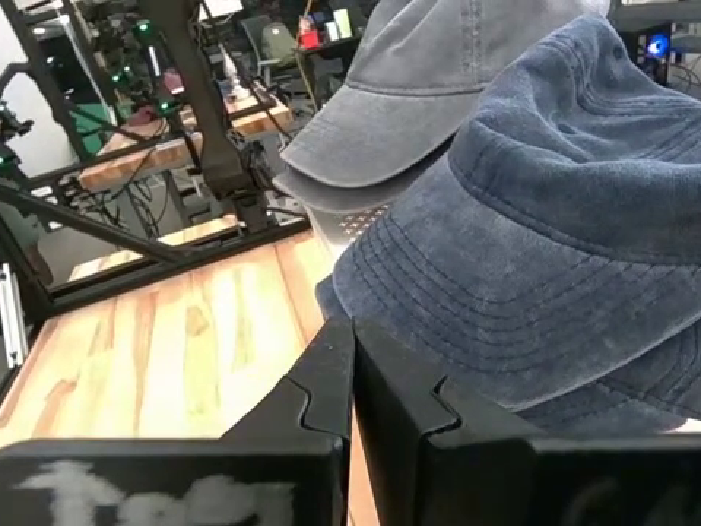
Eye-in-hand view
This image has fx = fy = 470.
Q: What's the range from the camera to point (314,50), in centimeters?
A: Roughly 381.1 cm.
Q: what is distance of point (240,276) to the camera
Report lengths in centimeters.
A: About 69.4 cm.
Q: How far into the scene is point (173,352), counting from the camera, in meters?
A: Estimated at 0.568 m.
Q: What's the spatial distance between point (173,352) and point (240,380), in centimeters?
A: Somewhere around 12.3 cm.
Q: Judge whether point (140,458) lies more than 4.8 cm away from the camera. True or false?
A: false
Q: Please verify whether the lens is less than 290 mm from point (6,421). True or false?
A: false
